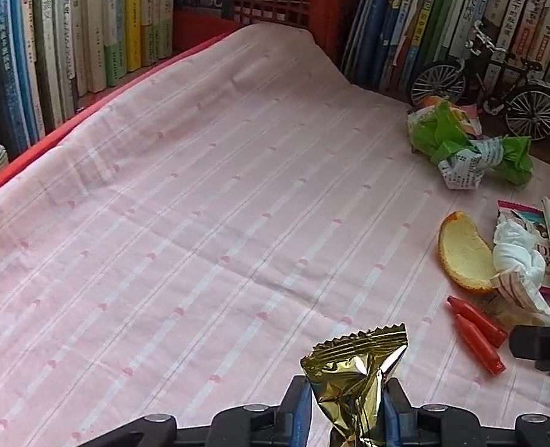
distant one of the spot at pixel 37,227, the spot at pixel 522,20 = the spot at pixel 522,20
the spot at pixel 196,444 vs the spot at pixel 498,153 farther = the spot at pixel 498,153
the spot at pixel 199,88 distance from lens = 40.2cm
camera range to the spot at pixel 284,137 = 39.8cm
estimated 3D distance, the spot at pixel 464,161 to the spot at pixel 196,444 = 31.0cm
the spot at pixel 464,161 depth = 33.2cm
true distance the spot at pixel 522,20 to the spot at pixel 199,88 = 32.7cm
